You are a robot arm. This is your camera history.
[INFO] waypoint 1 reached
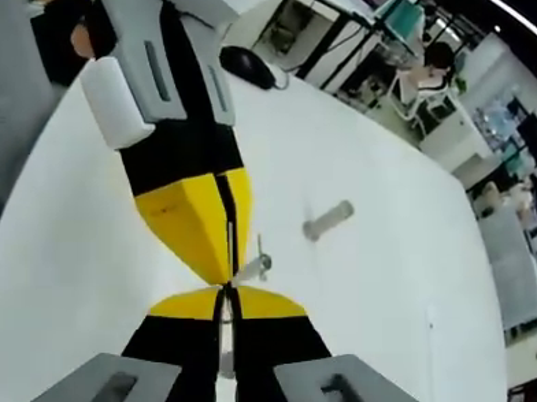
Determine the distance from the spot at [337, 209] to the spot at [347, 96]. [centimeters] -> 227.2
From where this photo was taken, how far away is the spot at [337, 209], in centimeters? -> 31.1
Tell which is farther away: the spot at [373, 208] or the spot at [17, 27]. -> spot at [373, 208]
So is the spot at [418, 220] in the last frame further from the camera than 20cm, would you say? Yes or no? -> Yes.
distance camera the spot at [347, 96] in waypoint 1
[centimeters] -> 231.3
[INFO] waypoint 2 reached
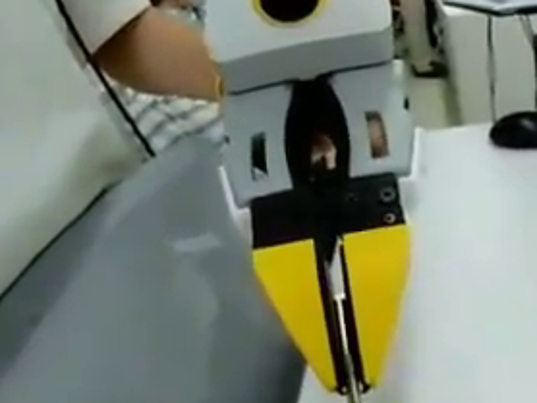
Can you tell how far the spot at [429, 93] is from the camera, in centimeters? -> 303.8
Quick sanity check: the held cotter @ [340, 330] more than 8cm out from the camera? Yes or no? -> Yes.
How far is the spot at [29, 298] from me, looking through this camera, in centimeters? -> 19.4
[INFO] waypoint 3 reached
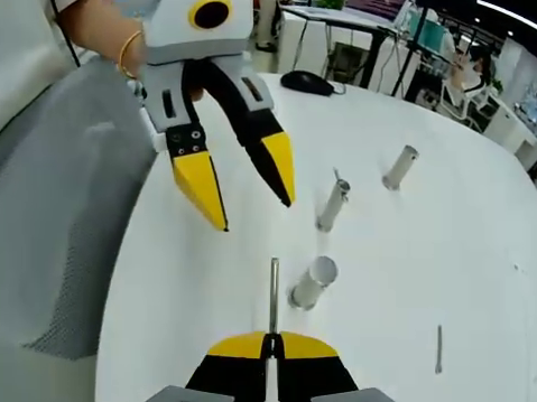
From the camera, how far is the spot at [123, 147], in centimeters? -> 26.1
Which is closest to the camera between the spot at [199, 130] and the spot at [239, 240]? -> spot at [199, 130]
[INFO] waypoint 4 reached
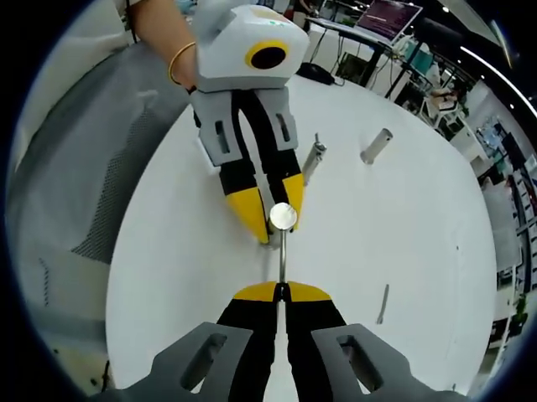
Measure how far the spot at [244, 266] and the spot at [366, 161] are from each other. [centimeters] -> 23.5
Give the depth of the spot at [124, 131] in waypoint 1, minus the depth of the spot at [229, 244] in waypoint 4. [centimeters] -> -8.4
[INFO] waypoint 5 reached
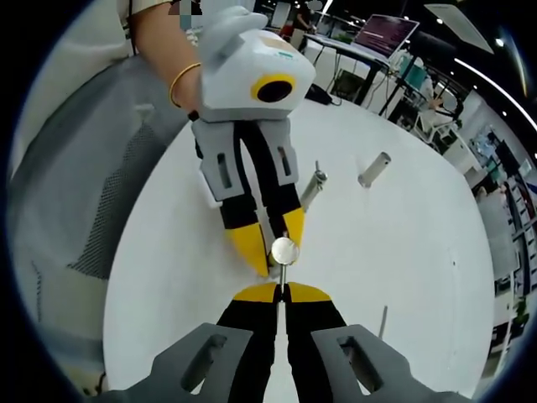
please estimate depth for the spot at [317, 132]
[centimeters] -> 31.1
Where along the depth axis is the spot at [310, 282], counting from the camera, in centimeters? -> 17.2
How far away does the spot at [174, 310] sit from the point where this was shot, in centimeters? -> 12.8
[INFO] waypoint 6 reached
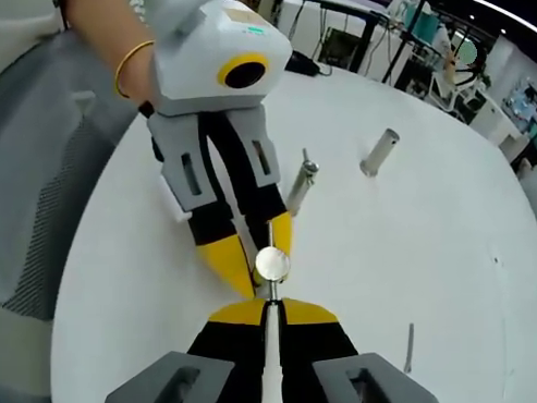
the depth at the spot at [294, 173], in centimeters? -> 25.1
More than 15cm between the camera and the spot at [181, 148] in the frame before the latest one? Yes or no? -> Yes.
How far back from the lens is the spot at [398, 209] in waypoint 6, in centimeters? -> 25.3
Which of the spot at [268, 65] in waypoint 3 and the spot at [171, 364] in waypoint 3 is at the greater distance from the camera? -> spot at [268, 65] in waypoint 3
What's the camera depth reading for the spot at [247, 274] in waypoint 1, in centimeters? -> 22.5
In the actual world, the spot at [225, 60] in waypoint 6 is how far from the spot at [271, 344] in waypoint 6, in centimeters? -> 18.5
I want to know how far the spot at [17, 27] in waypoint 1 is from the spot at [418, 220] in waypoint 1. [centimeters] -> 69.4
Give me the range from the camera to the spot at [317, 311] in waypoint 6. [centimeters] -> 9.6
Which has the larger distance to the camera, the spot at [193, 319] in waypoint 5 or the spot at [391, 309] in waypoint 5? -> spot at [391, 309] in waypoint 5
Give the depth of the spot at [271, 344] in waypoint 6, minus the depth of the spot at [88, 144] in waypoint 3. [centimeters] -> -6.1
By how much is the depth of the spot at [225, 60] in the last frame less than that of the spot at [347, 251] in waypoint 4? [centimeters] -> 9.6
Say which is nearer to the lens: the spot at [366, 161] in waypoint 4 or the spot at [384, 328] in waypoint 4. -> spot at [384, 328] in waypoint 4
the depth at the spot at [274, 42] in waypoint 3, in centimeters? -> 303.3
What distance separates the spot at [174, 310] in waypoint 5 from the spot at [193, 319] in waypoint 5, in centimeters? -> 2.1
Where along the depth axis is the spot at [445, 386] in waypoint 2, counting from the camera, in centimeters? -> 20.9
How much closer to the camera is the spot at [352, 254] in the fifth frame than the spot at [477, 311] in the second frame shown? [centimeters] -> 5.0
